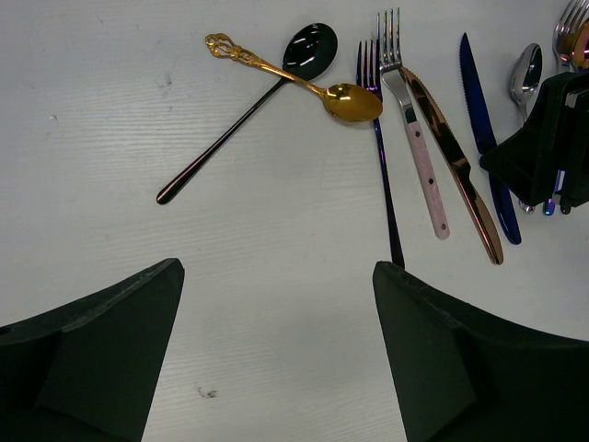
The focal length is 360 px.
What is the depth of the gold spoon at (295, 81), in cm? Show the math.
Physical size ≈ 15.7 cm
Edges: (209, 48), (379, 114)
Size in pixels = √((379 - 209)² + (114 - 48)²) = 182 px
Distance = focal length × physical size / size in pixels = 360 × 15.7 / 182 = 31.1 cm
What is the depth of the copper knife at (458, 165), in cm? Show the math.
Physical size ≈ 20.4 cm
Edges: (414, 73), (503, 259)
Size in pixels = √((503 - 414)² + (259 - 73)²) = 206 px
Distance = focal length × physical size / size in pixels = 360 × 20.4 / 206 = 35.7 cm
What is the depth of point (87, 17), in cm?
29.0
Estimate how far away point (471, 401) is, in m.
0.07
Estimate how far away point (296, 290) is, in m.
0.33
